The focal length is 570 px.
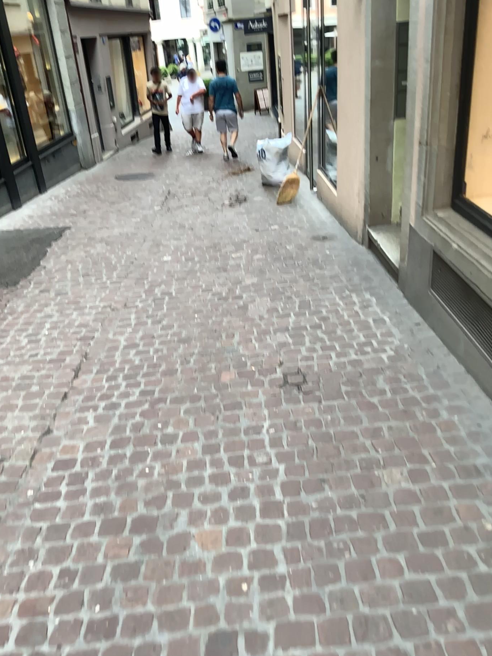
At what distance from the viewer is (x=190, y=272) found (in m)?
4.65

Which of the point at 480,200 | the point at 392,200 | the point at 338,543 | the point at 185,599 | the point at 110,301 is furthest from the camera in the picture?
the point at 392,200

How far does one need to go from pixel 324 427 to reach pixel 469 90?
2.03 meters

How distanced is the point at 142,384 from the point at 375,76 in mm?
3037

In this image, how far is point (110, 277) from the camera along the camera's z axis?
4692 millimetres

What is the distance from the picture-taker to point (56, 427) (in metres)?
2.78

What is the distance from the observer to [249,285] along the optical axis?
426 cm

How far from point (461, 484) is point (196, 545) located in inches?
39.4

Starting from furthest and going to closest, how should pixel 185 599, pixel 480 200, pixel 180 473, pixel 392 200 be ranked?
pixel 392 200 → pixel 480 200 → pixel 180 473 → pixel 185 599

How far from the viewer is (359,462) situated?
2317 mm

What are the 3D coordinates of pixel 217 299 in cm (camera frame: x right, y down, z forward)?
(-20, -21, 407)

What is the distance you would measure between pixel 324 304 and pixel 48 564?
2.40 meters

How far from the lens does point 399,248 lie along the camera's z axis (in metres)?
3.95

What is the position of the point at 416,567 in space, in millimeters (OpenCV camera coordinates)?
(537, 756, 1813)

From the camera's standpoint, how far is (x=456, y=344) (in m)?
3.06

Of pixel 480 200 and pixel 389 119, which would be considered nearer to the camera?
pixel 480 200

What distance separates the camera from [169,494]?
2.26 m

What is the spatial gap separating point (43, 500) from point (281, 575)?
1.05 m

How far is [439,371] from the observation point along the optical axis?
9.54 ft

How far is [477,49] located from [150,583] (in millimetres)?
2989

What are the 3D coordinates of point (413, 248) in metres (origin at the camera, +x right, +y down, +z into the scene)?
(1.04, -0.50, 3.54)

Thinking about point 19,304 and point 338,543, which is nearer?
point 338,543

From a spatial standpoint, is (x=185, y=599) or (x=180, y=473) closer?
(x=185, y=599)
